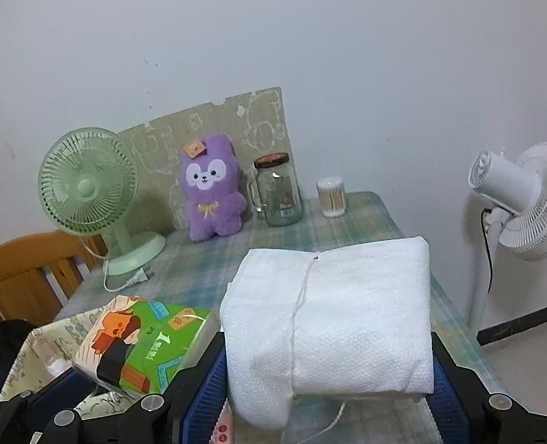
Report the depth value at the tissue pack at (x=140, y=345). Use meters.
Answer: I'd say 0.137m.
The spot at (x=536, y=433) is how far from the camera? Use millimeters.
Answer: Estimated at 46mm.
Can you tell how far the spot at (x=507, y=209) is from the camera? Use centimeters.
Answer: Close to 58.6cm.
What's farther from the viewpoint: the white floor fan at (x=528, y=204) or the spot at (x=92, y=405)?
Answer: Looks like the white floor fan at (x=528, y=204).
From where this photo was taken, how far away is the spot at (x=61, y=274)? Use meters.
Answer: The spot at (x=61, y=274) sits about 0.839m away.
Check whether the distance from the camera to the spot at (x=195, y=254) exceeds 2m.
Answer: No
